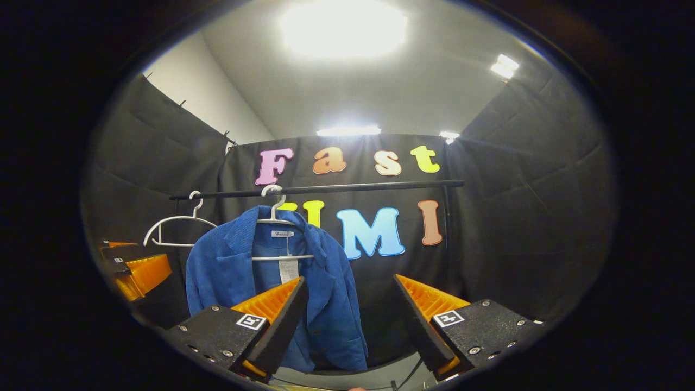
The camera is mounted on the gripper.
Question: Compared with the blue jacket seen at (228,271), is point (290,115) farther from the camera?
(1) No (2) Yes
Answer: 2

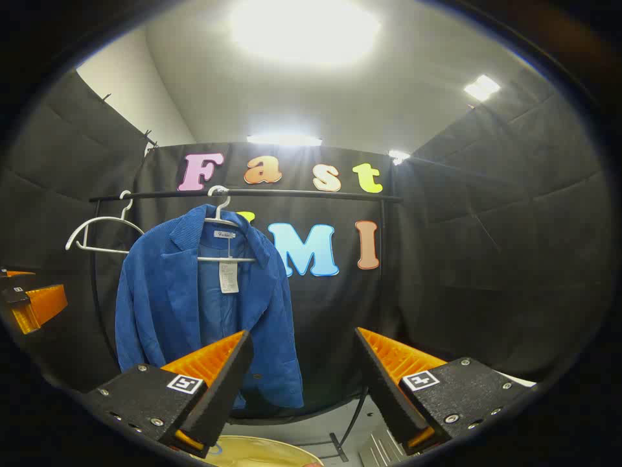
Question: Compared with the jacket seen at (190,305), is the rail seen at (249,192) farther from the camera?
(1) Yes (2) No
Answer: 1

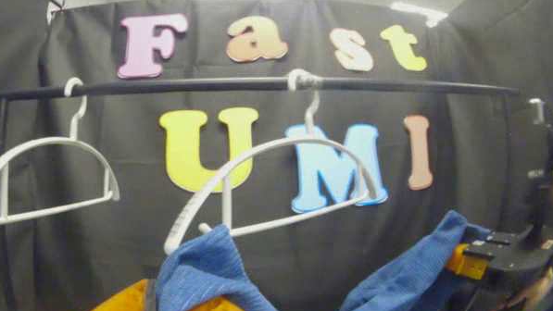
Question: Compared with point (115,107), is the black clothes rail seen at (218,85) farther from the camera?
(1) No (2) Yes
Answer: 1

